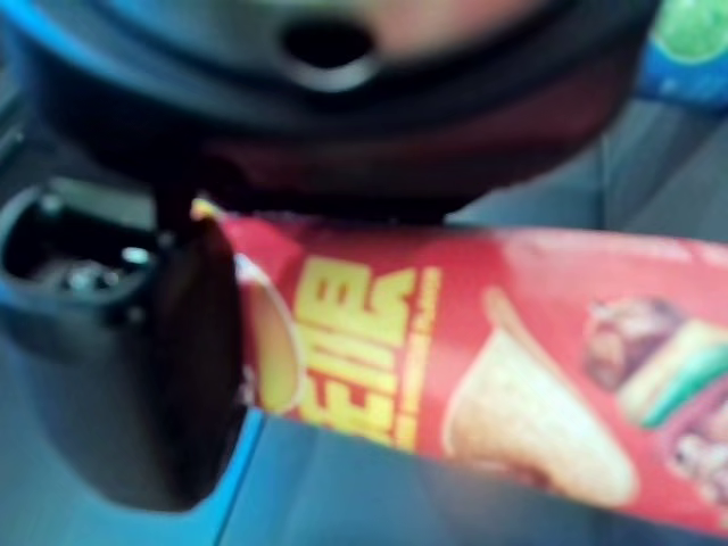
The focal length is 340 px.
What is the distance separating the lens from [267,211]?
0.079 meters

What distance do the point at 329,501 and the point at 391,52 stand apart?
0.769 feet

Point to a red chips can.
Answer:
[455, 363]

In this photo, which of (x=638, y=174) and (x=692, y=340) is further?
(x=638, y=174)

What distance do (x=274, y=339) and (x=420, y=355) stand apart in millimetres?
36

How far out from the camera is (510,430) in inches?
3.09

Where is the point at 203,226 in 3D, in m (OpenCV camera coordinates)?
(-0.030, -0.011, 0.066)

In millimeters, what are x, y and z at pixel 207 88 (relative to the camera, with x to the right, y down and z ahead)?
(-21, -26, 46)

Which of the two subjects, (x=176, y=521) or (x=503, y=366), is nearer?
(x=503, y=366)

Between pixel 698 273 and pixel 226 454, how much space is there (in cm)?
11.9

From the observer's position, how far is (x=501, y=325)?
7.7cm

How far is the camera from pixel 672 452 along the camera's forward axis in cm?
7.0

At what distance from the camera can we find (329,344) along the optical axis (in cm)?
8.4

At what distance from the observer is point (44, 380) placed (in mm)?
68

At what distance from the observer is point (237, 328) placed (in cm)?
8.3

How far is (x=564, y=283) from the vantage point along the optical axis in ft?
0.253

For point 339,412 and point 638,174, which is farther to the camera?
point 638,174
